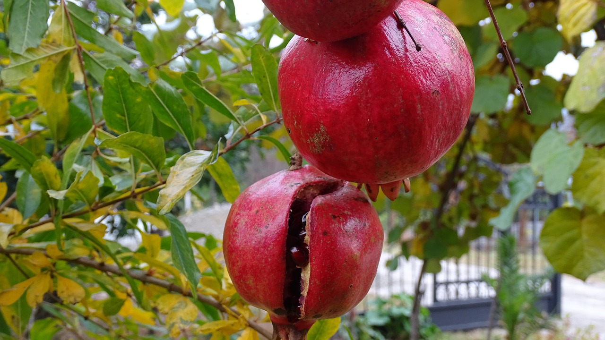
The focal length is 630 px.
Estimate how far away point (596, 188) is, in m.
0.55
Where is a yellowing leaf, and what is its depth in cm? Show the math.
Location: (216, 326)
Endpoints: (197, 329), (237, 321)
Size in pixels = sqrt((237 - 197)^2 + (329 - 321)^2) = 41 px
Real size: about 2.5 cm
Depth = focal length * real size / size in pixels = 630 * 2.5 / 41 = 38.4 cm
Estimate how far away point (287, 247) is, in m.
0.31
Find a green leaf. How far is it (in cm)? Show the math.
Location: (183, 252)
Endpoints: (170, 214), (194, 294)
Size in pixels = sqrt((194 - 170)^2 + (294 - 214)^2) = 84 px
Real size: about 4.8 cm
Depth = focal length * real size / size in pixels = 630 * 4.8 / 84 = 36.0 cm
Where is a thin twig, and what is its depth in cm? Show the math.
Location: (188, 49)
Endpoints: (155, 68), (220, 31)
Size in pixels = sqrt((220 - 155)^2 + (68 - 31)^2) = 75 px
Real size: about 6.2 cm
Depth = focal length * real size / size in pixels = 630 * 6.2 / 75 = 52.1 cm
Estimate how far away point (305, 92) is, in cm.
27.4
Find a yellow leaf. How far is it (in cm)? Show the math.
Location: (52, 101)
Endpoints: (43, 63), (62, 139)
Size in pixels = sqrt((62 - 43)^2 + (139 - 63)^2) = 78 px
Real size: about 5.5 cm
Depth = focal length * real size / size in pixels = 630 * 5.5 / 78 = 44.4 cm
